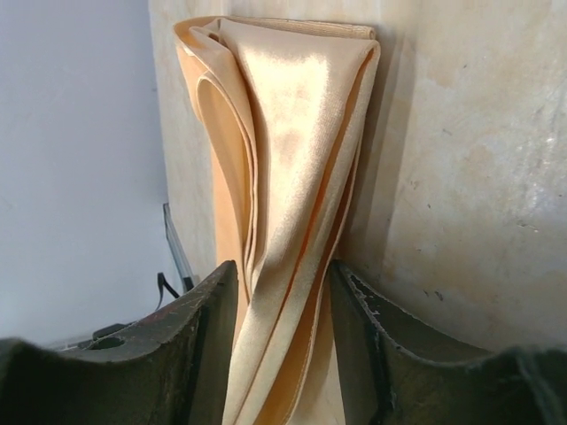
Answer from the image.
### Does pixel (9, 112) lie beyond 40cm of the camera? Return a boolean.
True

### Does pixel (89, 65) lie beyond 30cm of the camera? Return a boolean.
True

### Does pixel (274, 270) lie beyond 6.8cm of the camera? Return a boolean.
True

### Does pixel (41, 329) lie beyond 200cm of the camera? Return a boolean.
False

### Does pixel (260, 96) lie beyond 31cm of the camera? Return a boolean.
False

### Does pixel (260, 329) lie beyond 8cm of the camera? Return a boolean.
True

